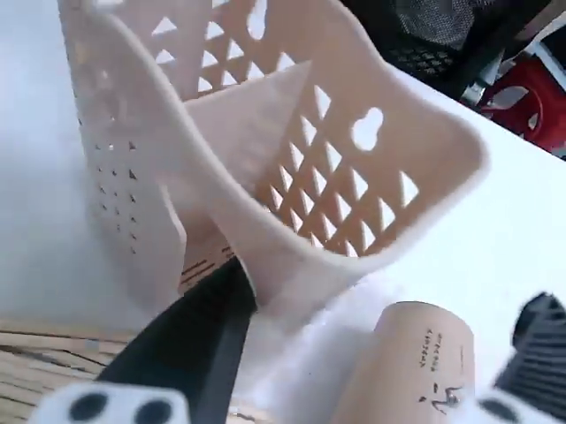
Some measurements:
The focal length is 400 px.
what is distance of point x=18, y=231 to the camera
Tell me briefly.
=> From the lens, point x=18, y=231 is about 21.8 centimeters away.
Range to point x=22, y=212? Tell me briefly.
=> The camera is separated from point x=22, y=212 by 22.2 centimeters.
From the camera's point of view, is point x=24, y=238 or point x=528, y=235 farther away? Tell me briefly.
=> Seen from the camera, of point x=528, y=235 and point x=24, y=238 the further one is point x=528, y=235.
More than 40 centimeters between the camera and point x=21, y=271?
=> no
Compared with point x=476, y=233, is point x=22, y=117 closer to the camera?
=> yes
Determine the distance from point x=21, y=271 to point x=18, y=231. Tell me briefly.
=> A straight line from point x=21, y=271 to point x=18, y=231 would be 2.2 centimeters long.
